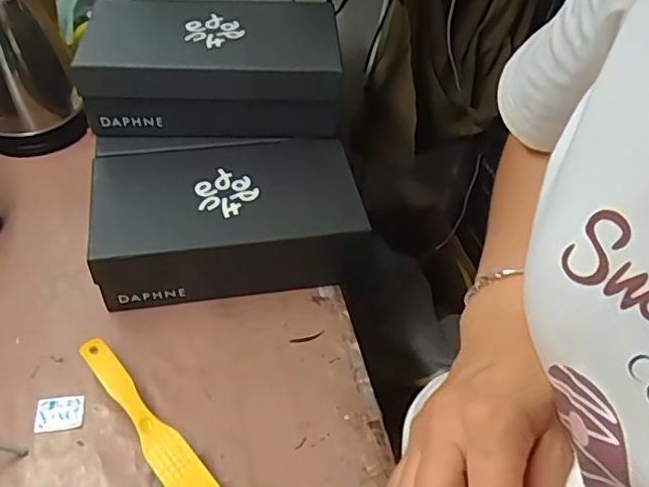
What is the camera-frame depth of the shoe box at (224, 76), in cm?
72.8
